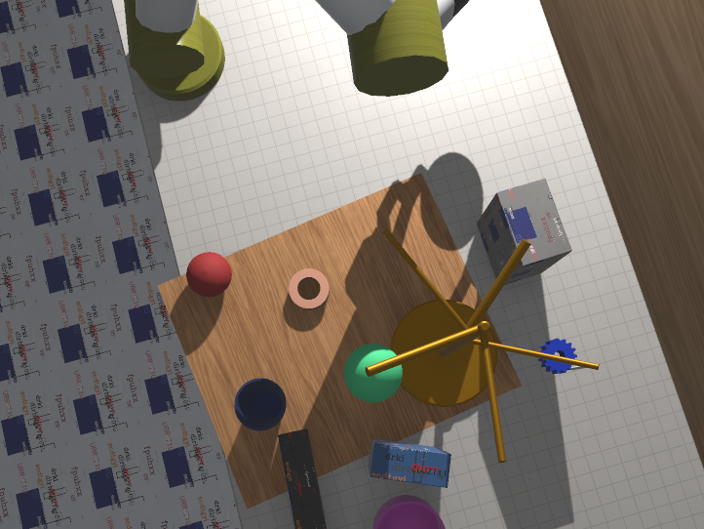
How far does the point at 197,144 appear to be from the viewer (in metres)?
1.160

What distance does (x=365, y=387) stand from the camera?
2.648ft

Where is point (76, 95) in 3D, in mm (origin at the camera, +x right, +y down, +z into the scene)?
(-684, -420, 1968)

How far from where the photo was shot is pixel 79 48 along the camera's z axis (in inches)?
78.35

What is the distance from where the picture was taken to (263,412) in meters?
1.087

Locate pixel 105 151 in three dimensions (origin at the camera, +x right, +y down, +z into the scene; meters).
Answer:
(-0.603, -0.276, 1.942)

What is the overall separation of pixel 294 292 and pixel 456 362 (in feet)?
0.797

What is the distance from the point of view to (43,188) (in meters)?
1.925

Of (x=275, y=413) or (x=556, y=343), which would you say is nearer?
(x=556, y=343)

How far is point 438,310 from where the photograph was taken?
3.611 feet

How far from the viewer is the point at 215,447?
71.43 inches

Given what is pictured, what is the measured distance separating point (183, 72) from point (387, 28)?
1.364 ft

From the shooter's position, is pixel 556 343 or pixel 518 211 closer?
pixel 556 343

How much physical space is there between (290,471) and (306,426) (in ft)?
0.239

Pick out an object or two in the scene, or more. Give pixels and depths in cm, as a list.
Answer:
- ball (209, 274): 106.3 cm
- cup (259, 404): 108.8 cm
- box (528, 223): 96.8 cm

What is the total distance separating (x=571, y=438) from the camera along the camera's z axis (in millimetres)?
1083

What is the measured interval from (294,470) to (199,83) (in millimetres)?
559

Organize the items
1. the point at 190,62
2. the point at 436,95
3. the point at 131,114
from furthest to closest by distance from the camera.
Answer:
the point at 131,114, the point at 436,95, the point at 190,62
